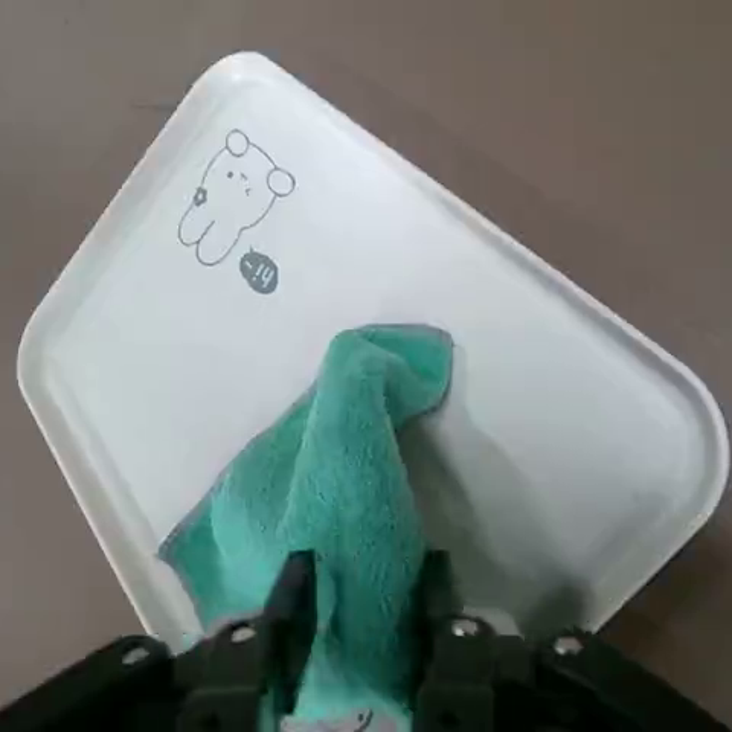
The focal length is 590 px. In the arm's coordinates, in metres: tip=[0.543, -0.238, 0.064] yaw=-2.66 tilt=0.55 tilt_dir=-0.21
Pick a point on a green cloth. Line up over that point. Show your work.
Green cloth: at (316, 484)
Spot straight below the gripper: (372, 575)
Gap right in the picture: about -0.013 m
Gap up in the picture: about 0.024 m
Picture right, in the arm's axes = (cos(yaw), sin(yaw)) = (cos(-2.66), sin(-2.66)) = (-0.886, -0.463)
Picture up, in the arm's axes = (-sin(yaw), cos(yaw)) = (0.463, -0.886)
Move = gap right * picture right + gap up * picture up = -0.013 * (-0.886, -0.463) + 0.024 * (0.463, -0.886) = (0.023, -0.015) m
New position = tip + move = (0.543, -0.238) + (0.023, -0.015) = (0.566, -0.253) m
Length of the move = sqrt(0.023^2 + (-0.015)^2) = 0.027 m
Lined up before the move (within 0.02 m)? 0.027 >= 0.02, so no
